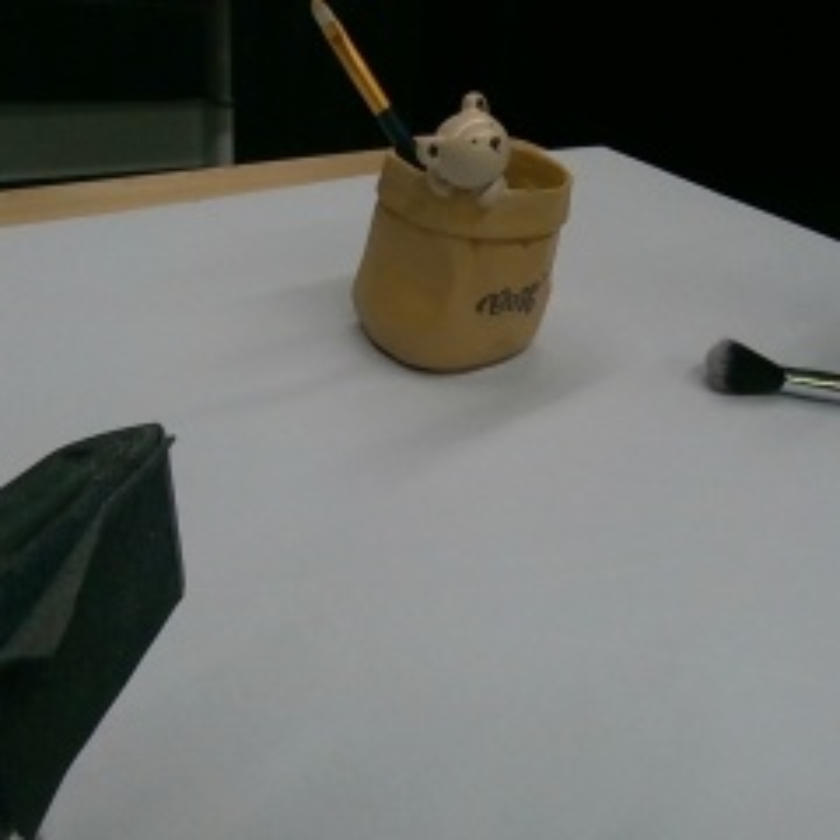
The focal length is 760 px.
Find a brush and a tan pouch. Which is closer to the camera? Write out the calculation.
Brush: at (743, 372), depth: about 34.2 cm
Tan pouch: at (453, 281), depth: about 29.2 cm
Depths: 29.2 < 34.2
Closer: tan pouch
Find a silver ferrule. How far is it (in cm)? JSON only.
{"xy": [820, 386], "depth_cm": 35.2}
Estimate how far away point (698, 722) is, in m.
0.198
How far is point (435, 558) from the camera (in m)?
0.231
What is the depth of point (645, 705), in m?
0.200
